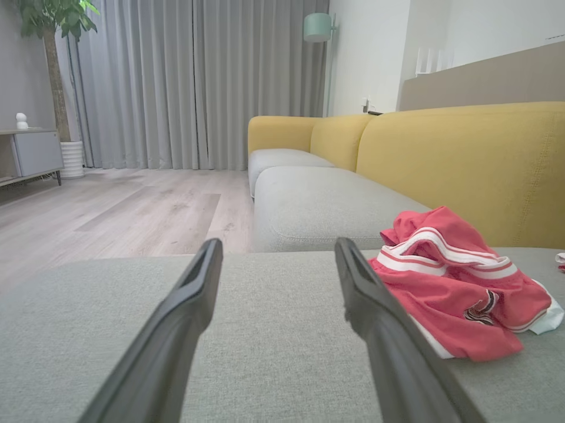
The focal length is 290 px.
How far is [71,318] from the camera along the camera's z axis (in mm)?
297

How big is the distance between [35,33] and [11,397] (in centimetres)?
367.3

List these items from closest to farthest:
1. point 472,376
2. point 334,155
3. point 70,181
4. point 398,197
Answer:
point 472,376, point 398,197, point 334,155, point 70,181

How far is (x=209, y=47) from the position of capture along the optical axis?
10.894ft

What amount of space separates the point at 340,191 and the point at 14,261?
1.384 meters

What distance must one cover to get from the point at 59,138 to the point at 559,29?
336.4 cm

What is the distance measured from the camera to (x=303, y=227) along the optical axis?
27.94 inches

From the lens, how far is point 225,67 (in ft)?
11.146

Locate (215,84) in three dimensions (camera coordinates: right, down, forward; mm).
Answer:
(-787, -1503, 3429)

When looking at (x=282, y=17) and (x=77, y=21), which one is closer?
(x=77, y=21)

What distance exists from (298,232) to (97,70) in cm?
369.1

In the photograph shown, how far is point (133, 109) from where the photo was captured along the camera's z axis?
3368mm

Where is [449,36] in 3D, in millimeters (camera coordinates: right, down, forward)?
(1036, -1085, 1800)

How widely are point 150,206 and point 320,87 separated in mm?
2599

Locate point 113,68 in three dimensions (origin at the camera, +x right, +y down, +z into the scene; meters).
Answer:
(-1.918, -1.630, 3.236)

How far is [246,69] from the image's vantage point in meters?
3.435

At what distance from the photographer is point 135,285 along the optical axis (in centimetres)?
36.5

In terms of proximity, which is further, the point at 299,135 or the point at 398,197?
the point at 299,135

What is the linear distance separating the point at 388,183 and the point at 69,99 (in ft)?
12.014

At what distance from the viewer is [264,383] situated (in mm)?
229

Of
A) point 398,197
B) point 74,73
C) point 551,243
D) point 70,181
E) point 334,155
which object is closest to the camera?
point 551,243

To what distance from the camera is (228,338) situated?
277mm
